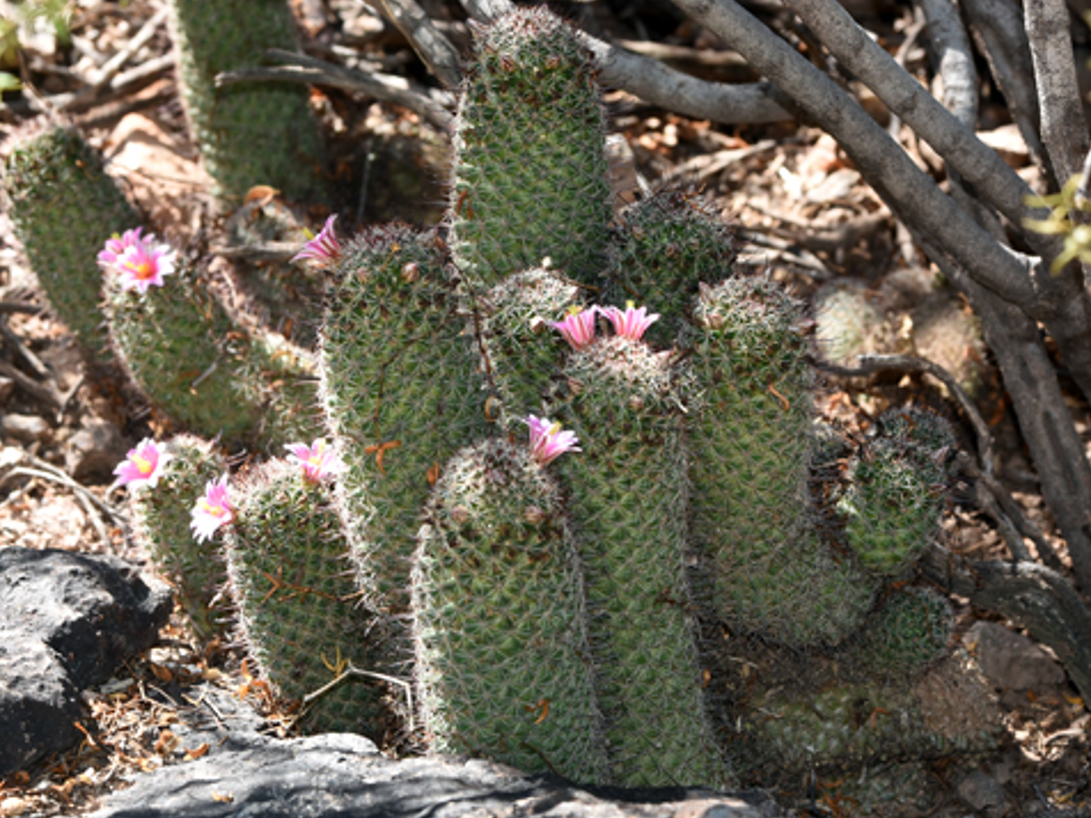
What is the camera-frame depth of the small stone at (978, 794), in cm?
291.2
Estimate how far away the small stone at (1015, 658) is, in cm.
329.9
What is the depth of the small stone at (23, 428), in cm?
372.9
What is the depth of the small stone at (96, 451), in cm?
359.6
